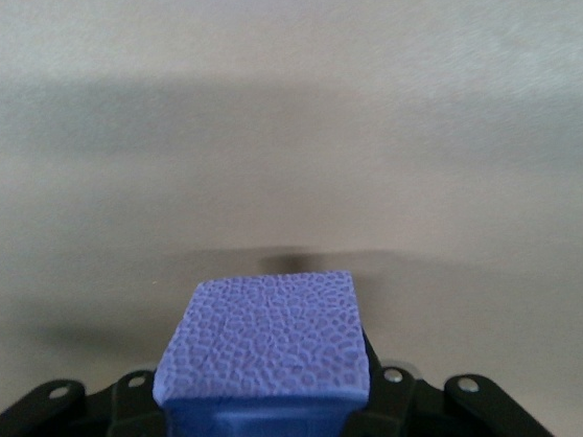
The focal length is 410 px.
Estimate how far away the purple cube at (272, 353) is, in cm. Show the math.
Actual size ≈ 5.8 cm
Edge pixels: (164, 353), (366, 353)
Apparent size = 366 − 164 = 202 px
Depth = focal length × actual size / apparent size = 410 × 5.8 / 202 = 11.8 cm
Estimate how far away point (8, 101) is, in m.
0.177
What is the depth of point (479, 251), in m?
0.180
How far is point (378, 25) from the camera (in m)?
0.160
